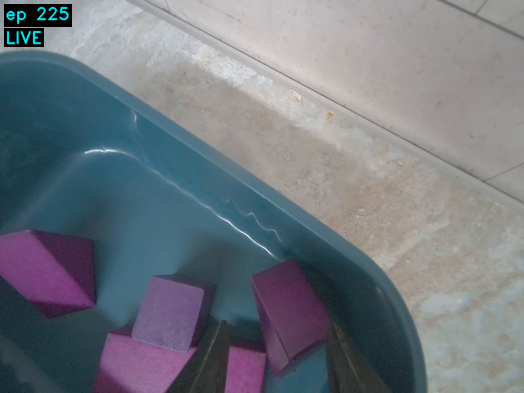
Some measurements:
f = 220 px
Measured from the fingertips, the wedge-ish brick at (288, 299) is 25mm away.
